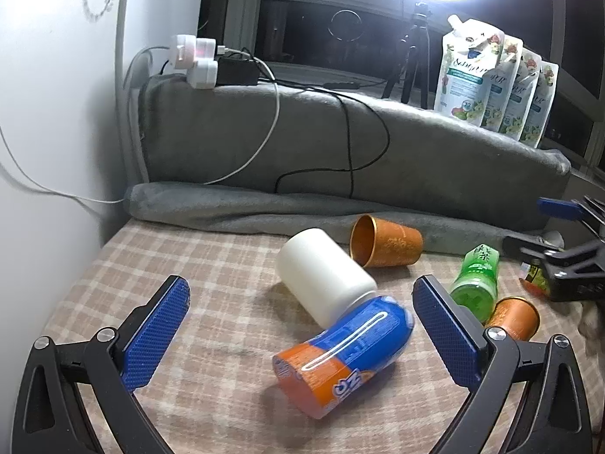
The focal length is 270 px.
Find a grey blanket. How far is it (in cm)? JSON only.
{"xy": [206, 208], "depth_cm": 35.2}
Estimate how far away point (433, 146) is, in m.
0.35
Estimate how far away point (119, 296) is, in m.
0.24
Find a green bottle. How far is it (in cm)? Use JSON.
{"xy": [474, 288], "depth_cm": 24.2}
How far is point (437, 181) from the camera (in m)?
0.37
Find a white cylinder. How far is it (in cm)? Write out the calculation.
Pixel: (315, 269)
Edge pixels: (296, 297), (347, 255)
Apparent span = sqrt((347 - 296)^2 + (297 - 255)^2) = 66 px
Physical span ≈ 6.6 cm
Depth = focal length * physical span / apparent span = 270 * 6.6 / 66 = 27.0 cm
